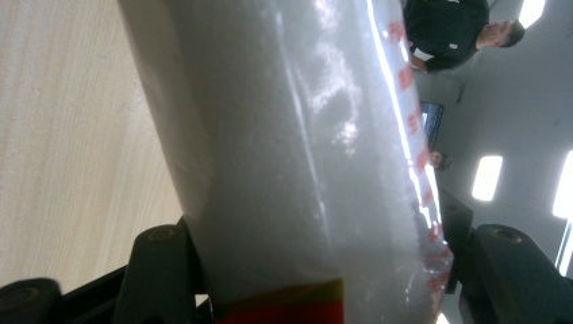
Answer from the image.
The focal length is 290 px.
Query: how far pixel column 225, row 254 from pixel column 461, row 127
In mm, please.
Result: 2891
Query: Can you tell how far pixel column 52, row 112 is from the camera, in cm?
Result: 17.1
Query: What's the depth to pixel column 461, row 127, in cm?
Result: 250.6
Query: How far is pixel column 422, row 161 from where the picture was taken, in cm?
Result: 6.5
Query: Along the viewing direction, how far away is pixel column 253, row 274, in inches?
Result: 2.6
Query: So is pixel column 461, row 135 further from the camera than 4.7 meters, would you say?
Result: no
